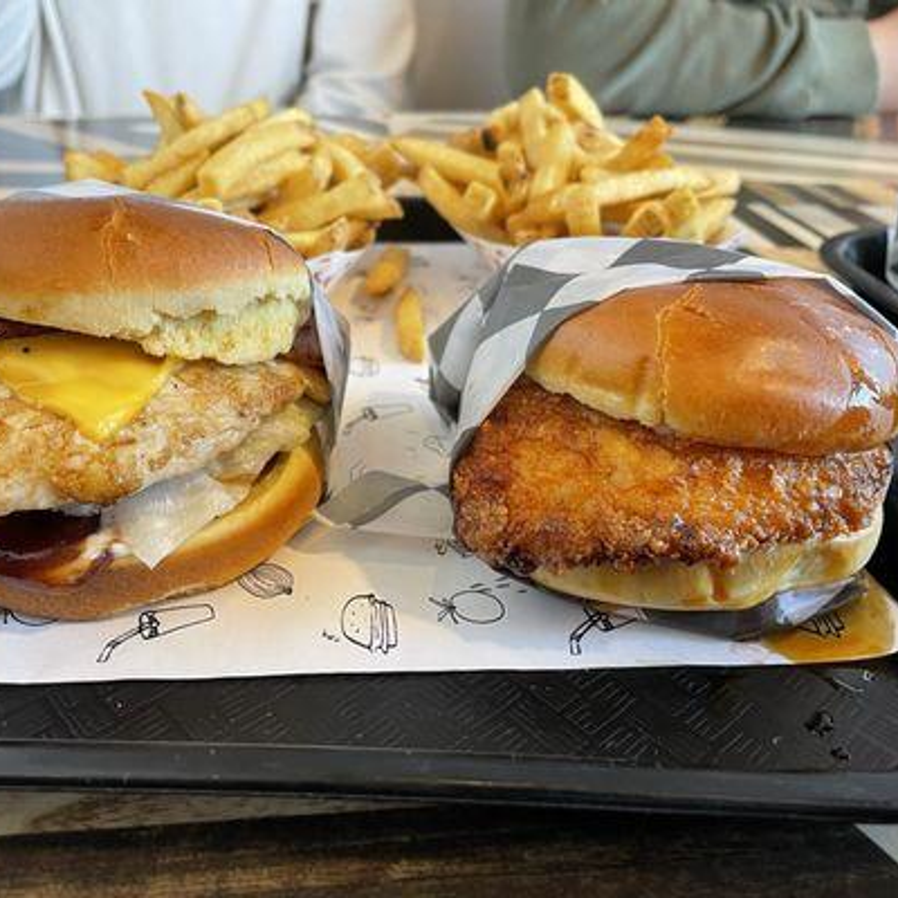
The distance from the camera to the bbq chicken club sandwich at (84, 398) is 38.9 centimetres.
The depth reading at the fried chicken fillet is 38.1 centimetres.
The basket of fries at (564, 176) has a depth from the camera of 57.5 centimetres.
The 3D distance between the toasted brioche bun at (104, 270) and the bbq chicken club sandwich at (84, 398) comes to 3.2 centimetres.
